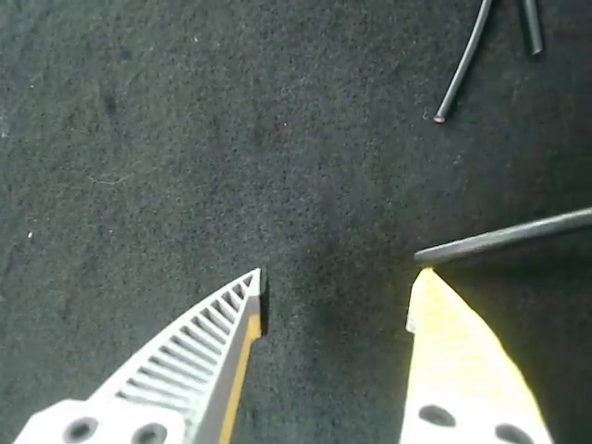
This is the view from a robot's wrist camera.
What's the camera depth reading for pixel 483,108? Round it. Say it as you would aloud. Thirteen centimetres
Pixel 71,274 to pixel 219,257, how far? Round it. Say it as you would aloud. Six centimetres
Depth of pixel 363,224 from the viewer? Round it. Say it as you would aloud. Thirteen centimetres
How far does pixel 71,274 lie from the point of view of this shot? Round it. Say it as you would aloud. Sixteen centimetres
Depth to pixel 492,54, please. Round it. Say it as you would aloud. Thirteen centimetres
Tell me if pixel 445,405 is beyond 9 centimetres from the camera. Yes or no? No
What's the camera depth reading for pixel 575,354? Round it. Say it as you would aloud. Eleven centimetres
